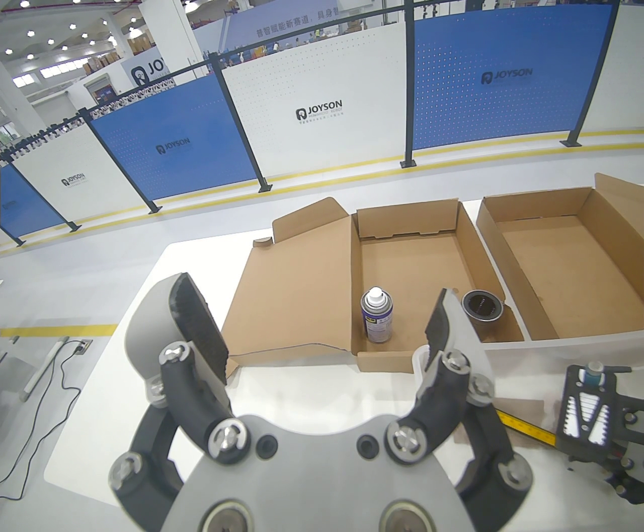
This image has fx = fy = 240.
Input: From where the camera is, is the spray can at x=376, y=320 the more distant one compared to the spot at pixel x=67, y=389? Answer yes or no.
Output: no
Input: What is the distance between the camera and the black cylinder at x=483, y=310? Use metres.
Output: around 0.3m
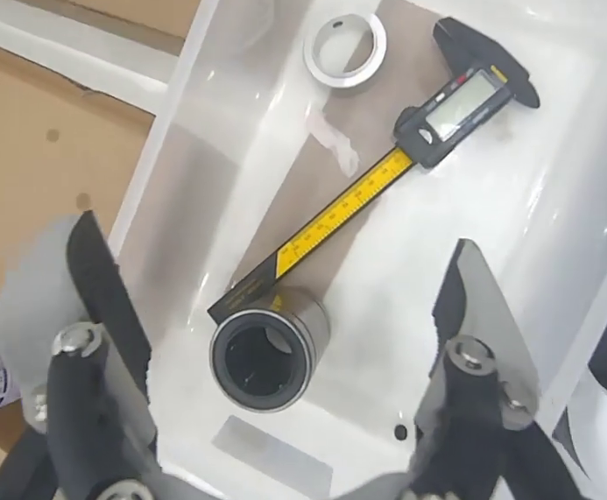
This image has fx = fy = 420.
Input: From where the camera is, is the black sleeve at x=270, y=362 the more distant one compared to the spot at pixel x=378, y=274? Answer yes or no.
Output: no
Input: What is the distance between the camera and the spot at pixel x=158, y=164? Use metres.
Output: around 0.2m
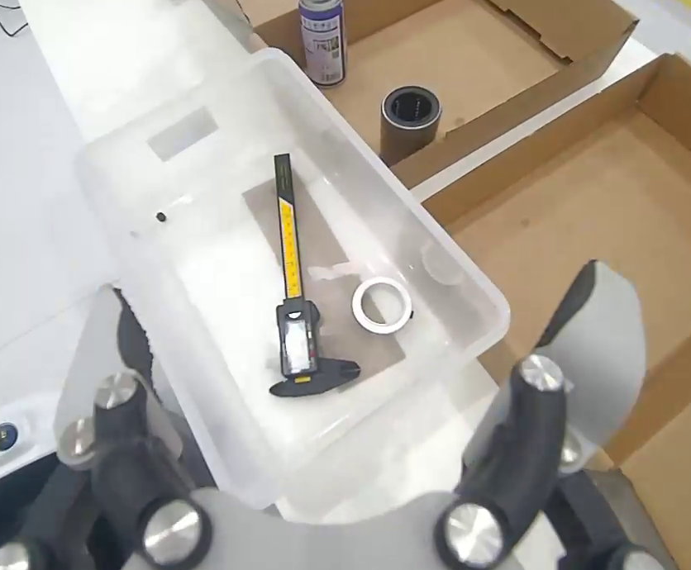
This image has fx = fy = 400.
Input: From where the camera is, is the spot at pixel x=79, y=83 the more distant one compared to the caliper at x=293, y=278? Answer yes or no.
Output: yes
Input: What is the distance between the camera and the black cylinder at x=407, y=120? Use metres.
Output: around 0.4m
